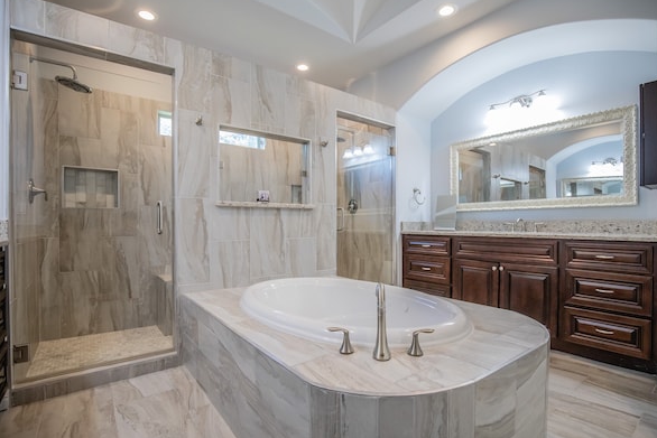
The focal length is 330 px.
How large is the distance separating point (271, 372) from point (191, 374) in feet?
3.95

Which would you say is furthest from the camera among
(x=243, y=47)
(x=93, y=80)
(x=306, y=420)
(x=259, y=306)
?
(x=243, y=47)

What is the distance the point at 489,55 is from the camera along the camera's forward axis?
291 centimetres

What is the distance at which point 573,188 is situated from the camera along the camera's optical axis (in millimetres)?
2739

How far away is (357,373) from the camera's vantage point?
40.2 inches

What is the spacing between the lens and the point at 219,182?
2.44 meters

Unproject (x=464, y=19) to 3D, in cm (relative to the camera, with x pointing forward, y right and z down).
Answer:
(284, 119, -174)

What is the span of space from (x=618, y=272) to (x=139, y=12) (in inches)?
160

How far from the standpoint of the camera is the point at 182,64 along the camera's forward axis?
229cm

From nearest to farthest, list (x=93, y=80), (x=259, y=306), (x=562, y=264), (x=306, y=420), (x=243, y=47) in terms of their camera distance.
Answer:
1. (x=306, y=420)
2. (x=259, y=306)
3. (x=562, y=264)
4. (x=93, y=80)
5. (x=243, y=47)

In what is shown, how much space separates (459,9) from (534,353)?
8.88ft

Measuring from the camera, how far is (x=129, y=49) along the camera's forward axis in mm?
2105

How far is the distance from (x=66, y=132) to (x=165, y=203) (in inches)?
35.9

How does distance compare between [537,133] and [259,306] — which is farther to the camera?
[537,133]

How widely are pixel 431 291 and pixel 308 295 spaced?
1.41m

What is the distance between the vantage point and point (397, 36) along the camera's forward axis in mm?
3104

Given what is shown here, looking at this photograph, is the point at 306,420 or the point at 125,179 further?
the point at 125,179

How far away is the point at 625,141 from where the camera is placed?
2.47 meters

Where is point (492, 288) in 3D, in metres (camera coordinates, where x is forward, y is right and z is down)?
(2.67, 1.37, 0.58)

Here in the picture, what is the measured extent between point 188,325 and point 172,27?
2581mm

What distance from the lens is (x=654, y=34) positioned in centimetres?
219

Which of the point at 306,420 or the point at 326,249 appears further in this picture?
the point at 326,249

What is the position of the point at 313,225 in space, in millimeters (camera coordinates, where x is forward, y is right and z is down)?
(2885, -128, 62)
